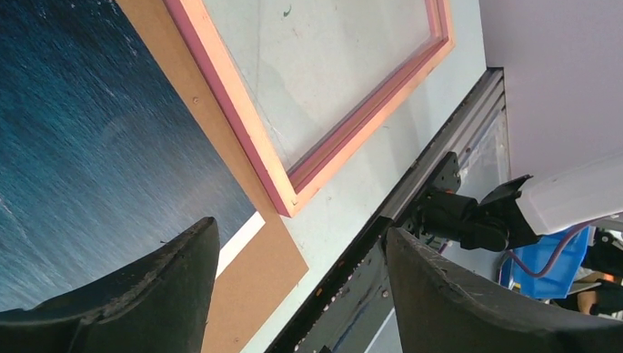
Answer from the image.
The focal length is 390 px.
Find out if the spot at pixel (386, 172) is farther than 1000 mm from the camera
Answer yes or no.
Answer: No
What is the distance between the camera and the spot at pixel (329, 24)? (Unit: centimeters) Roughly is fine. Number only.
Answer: 37
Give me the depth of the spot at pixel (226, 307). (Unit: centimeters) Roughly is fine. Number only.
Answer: 33
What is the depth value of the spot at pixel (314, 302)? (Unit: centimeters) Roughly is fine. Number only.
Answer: 43
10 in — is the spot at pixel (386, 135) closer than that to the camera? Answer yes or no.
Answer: No
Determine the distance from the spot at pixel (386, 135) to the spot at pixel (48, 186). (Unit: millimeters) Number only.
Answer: 347
